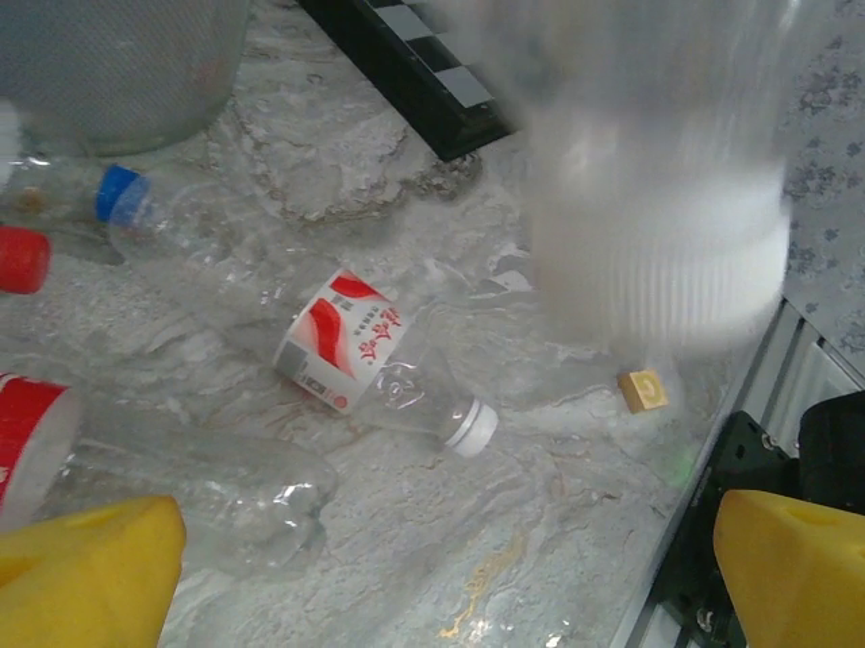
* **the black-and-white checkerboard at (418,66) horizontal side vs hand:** left
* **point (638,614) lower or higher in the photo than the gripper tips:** lower
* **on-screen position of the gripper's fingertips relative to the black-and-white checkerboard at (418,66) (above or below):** below
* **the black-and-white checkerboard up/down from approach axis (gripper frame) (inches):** up 3.0
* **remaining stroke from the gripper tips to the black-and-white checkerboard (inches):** 16.4
